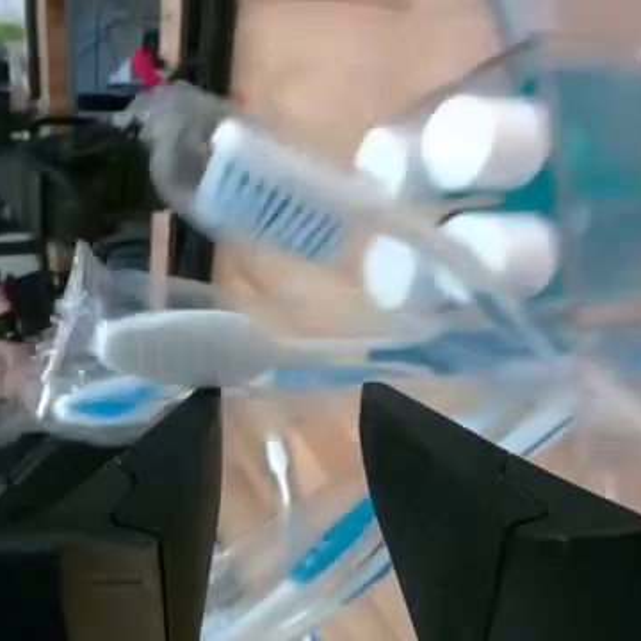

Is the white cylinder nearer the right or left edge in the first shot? Right.
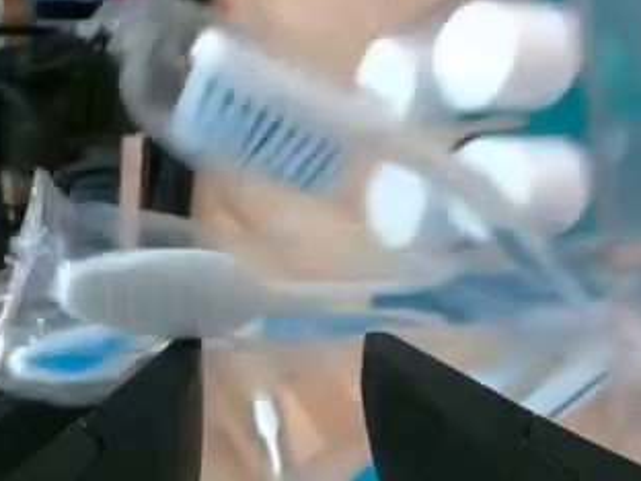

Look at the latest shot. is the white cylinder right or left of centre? Right.
